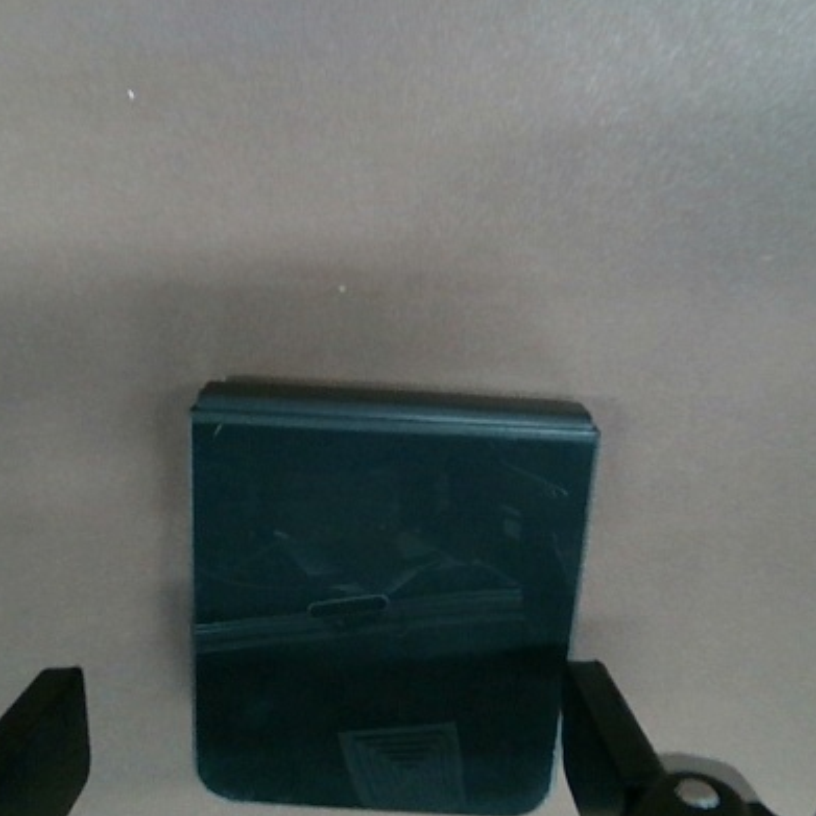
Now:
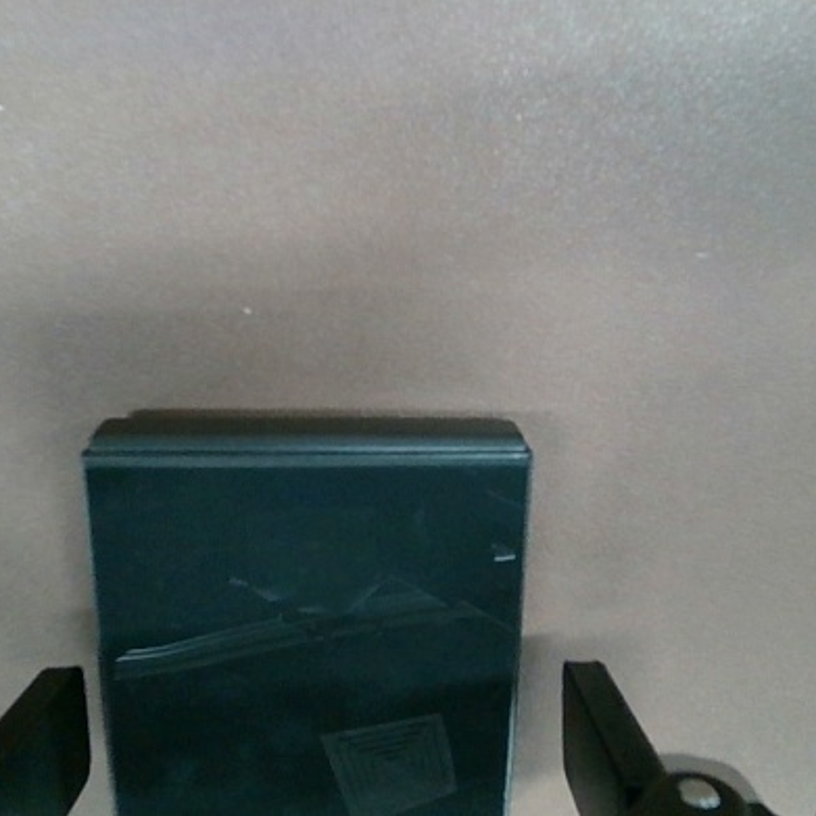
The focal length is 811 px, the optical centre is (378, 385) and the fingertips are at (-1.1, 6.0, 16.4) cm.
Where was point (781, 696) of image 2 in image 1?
out of view
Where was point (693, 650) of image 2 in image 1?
[738, 632]
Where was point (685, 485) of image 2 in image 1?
[739, 473]
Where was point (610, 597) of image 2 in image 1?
[661, 577]
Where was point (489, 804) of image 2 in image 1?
[537, 759]
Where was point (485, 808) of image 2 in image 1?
[533, 763]
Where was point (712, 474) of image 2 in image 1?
[766, 465]
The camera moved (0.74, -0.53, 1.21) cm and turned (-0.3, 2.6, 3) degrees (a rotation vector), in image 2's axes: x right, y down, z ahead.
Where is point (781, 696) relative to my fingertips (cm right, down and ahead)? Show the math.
Same point in image 1: out of view, so can't triangulate
Depth by eye ~ 15.8 cm
Right of the camera = (x - centre x) * depth / focal length = (781 - 378) * 15.8 / 811 = 7.9 cm
Down from the camera = (y - centre y) * depth / focal length = (696 - 385) * 15.8 / 811 = 6.1 cm
Offset = (right, down, depth) - fingertips = (7.9, 6.1, 15.8) - (-1.1, 6.0, 16.4) = (9.0, 0.1, -0.6) cm
Would closing now pinch that exact spot? no
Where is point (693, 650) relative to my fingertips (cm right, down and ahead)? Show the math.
Same point in image 1: (738, 632)
Lens distortion: small
Without the rotation = (738, 632) rotated by (0.3, -2.6, -3) degrees = (706, 605)
Disparity in y = 605 - 650 = -45 px
Pixels from centre = 605 - 385 = 220 px
Depth = (focal length * move down - pixels from centre * move ahead) / disparity = (811 * (-0.53) - 220 * 1.21) / (-45) = (-429.83 - 266.2) / (-45) = -696.03 / (-45) = 15.5 cm
Right of the camera = (x - centre x) * depth / focal length = (693 - 378) * 15.5 / 811 = 6.0 cm
Down from the camera = (y - centre y) * depth / focal length = (650 - 385) * 15.5 / 811 = 5.1 cm
Offset = (right, down, depth) - fingertips = (6.0, 5.1, 15.5) - (-1.1, 6.0, 16.4) = (7.1, -0.9, -0.9) cm
Would closing now pinch that exact spot? no
